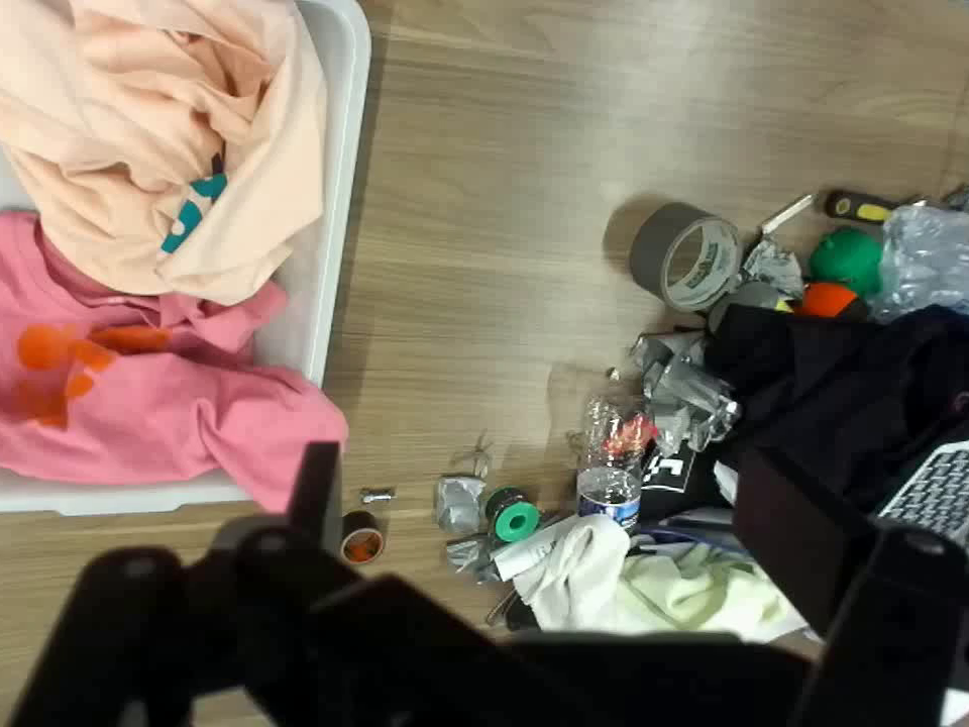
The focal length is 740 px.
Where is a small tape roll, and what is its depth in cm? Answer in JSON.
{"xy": [678, 225], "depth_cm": 64.3}
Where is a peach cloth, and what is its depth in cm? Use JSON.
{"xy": [118, 89], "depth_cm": 41.7}
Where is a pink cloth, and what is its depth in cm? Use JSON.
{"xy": [109, 395], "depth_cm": 51.8}
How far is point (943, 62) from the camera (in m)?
0.69
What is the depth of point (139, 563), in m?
0.11
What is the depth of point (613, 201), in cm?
65.2
